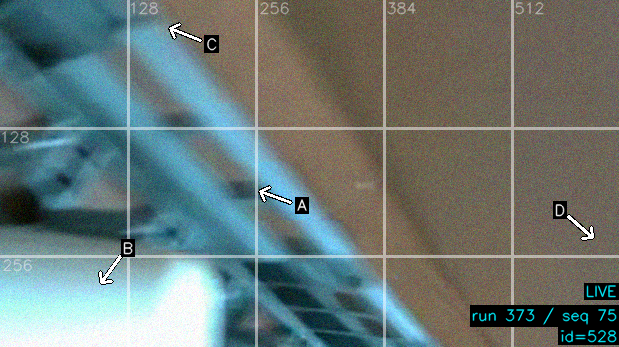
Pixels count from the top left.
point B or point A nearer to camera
point B
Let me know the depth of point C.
366 mm
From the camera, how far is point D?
497 mm
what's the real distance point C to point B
189 mm
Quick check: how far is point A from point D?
322 mm
